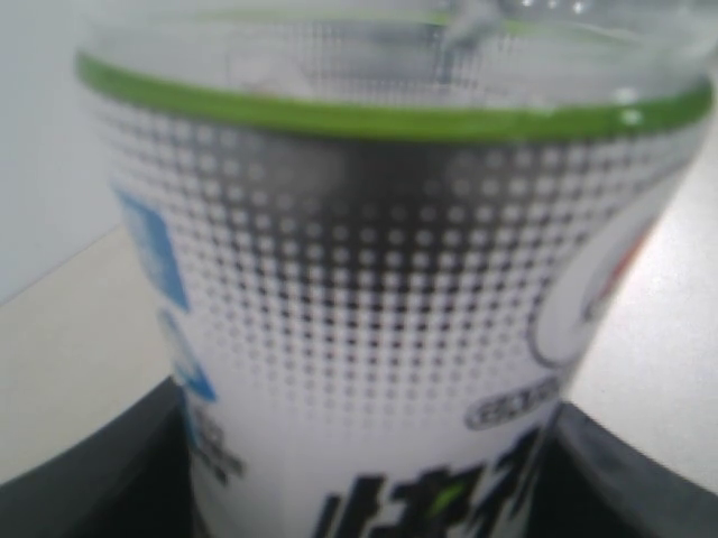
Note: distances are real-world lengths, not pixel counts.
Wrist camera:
A straight line from point [19, 350] to point [647, 508] would be 32.9cm long.
A straight line from point [74, 510] to point [671, 254] would be 26.1cm long.
A straight line from point [21, 443] to point [36, 483] would be 20.6cm long.
Seen from the camera, point [74, 510] lies at a depth of 6.2cm.
From the lens, point [19, 350] is about 30.8cm away.
